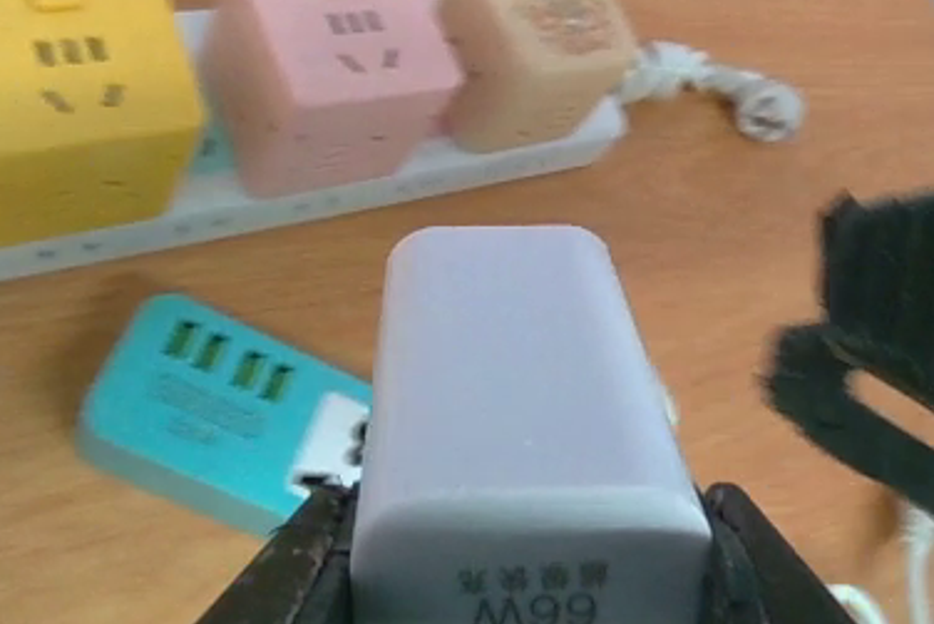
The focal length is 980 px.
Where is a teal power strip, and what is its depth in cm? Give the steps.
Location: (222, 406)
Edges: (186, 503), (264, 334)
Apparent size = √((264 − 186)² + (503 − 334)²) = 186 px
Actual size ≈ 5.4 cm
Depth = focal length × actual size / apparent size = 980 × 5.4 / 186 = 28.5 cm
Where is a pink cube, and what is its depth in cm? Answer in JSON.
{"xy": [341, 58], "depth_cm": 29.1}
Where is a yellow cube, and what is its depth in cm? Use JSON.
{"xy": [60, 83], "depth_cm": 24.6}
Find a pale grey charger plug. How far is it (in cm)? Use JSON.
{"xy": [527, 431], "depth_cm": 8.3}
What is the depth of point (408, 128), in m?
0.320
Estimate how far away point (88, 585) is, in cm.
27.5
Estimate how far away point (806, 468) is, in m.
0.419
